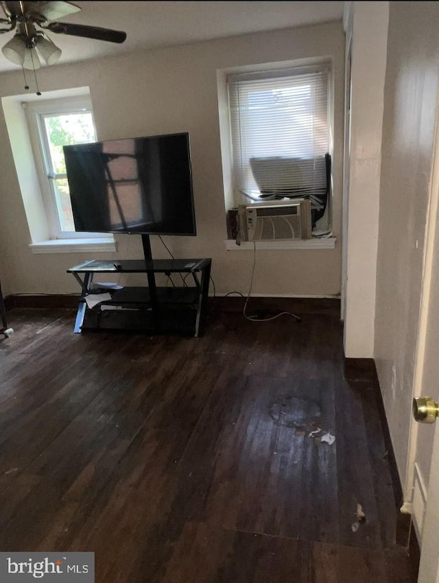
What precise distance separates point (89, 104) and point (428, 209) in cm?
339

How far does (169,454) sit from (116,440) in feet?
0.99

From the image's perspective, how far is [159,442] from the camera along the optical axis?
1.89 metres

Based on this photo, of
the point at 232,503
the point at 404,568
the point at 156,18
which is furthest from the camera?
the point at 232,503

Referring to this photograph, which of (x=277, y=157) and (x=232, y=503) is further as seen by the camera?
(x=277, y=157)

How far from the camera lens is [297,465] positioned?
66.3 inches

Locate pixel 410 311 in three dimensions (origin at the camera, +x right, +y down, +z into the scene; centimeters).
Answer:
(66, 7, 134)

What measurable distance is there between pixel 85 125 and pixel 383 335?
120 inches

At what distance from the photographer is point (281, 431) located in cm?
191

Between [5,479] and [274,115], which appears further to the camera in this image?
[274,115]

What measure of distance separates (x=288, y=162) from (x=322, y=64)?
2.45 ft

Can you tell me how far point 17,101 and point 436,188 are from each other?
3.89 meters

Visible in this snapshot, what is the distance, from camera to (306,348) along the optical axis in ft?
9.02

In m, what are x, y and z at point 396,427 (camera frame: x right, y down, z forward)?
(0.72, 0.55, 1.58)

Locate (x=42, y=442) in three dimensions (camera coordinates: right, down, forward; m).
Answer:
(-0.88, 0.75, 1.94)

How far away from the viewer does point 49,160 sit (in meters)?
3.87

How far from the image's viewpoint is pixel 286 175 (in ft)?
10.8

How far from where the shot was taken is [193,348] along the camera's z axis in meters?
2.88

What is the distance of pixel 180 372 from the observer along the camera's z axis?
8.36ft

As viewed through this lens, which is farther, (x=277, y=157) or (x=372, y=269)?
(x=277, y=157)

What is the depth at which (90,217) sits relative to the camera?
10.5 feet

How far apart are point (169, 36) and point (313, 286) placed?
2847mm

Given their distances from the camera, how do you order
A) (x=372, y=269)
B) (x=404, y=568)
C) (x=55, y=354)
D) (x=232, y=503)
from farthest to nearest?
1. (x=55, y=354)
2. (x=372, y=269)
3. (x=232, y=503)
4. (x=404, y=568)
